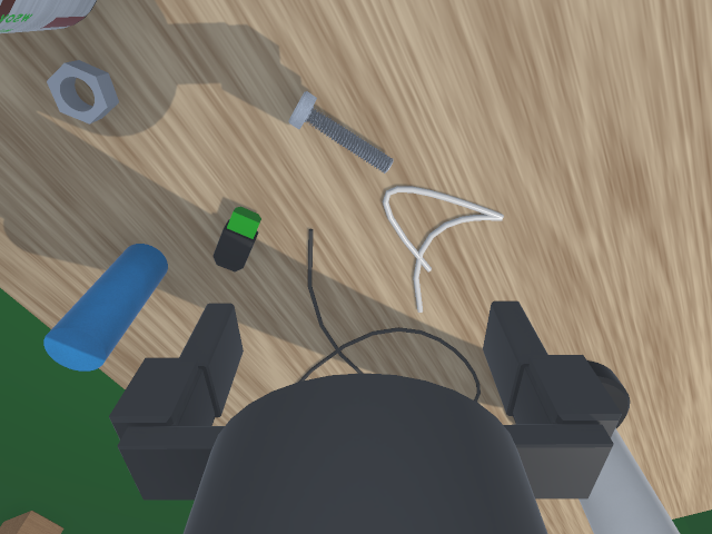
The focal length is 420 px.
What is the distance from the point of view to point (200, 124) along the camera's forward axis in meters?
0.238

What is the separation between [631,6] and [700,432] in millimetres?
377

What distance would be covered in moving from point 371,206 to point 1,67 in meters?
0.212

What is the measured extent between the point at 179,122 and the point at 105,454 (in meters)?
2.120

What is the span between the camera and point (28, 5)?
0.532 feet

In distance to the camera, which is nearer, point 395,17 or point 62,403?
point 395,17

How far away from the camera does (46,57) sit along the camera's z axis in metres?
0.219

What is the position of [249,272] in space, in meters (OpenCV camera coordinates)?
(-0.073, 0.003, 0.290)

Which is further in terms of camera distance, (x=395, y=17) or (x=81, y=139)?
(x=81, y=139)

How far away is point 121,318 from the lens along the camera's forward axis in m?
0.229

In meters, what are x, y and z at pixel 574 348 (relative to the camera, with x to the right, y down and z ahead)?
(0.171, 0.064, 0.330)

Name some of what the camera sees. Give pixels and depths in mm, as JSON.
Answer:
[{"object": "plug", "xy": [237, 239], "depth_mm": 258}, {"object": "bolt", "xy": [338, 132], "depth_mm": 228}, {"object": "nut", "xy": [71, 97], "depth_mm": 224}, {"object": "cylinder", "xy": [106, 309], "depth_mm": 223}]

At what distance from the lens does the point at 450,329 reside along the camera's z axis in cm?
31.9

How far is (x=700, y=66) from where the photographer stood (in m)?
0.224

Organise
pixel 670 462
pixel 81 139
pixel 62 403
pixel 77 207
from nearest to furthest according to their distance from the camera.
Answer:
pixel 81 139
pixel 77 207
pixel 670 462
pixel 62 403

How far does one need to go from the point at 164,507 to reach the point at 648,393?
237.5cm

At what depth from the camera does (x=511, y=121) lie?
238 mm

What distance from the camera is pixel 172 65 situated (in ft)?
0.727
